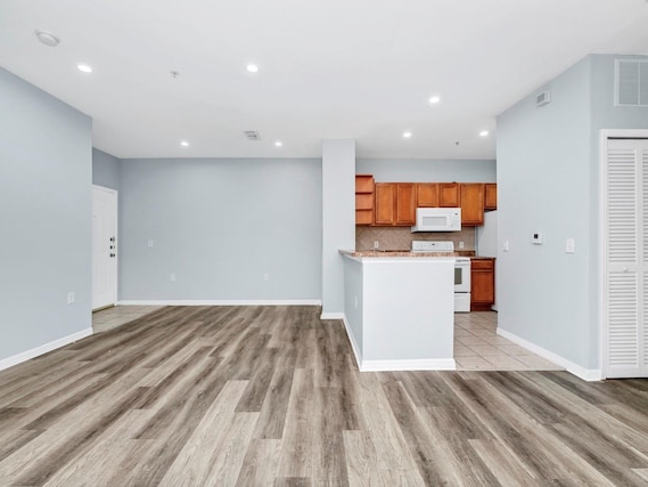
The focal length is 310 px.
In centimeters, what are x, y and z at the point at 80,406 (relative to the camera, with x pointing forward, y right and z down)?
(217, -173, 116)

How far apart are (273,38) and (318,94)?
94 cm

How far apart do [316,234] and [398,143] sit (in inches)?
84.6

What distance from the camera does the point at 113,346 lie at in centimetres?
347

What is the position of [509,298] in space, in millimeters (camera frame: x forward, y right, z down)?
(3688, 2221, 655)

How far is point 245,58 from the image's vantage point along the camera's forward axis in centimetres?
266

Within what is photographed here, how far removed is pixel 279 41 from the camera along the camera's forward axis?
2.43 metres

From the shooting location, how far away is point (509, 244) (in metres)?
3.69

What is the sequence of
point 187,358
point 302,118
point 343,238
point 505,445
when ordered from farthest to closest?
point 343,238 → point 302,118 → point 187,358 → point 505,445

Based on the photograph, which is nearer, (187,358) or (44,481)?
(44,481)

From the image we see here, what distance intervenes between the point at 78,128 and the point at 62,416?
3.31 m

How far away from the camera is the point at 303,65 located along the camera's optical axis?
275cm

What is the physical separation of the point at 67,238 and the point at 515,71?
16.6ft

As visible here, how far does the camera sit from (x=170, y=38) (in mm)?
2389

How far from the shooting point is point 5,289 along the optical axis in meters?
2.84

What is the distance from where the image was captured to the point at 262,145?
503 centimetres

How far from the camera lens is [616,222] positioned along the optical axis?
2676 millimetres

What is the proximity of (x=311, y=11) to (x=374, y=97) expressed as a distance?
1.40 metres

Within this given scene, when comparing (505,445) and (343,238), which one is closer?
(505,445)

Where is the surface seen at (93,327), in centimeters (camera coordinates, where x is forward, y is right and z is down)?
(425, -320, 117)

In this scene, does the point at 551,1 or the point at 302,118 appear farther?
the point at 302,118

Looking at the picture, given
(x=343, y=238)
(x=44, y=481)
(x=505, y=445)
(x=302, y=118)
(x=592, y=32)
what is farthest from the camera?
(x=343, y=238)

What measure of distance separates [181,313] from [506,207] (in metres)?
5.08
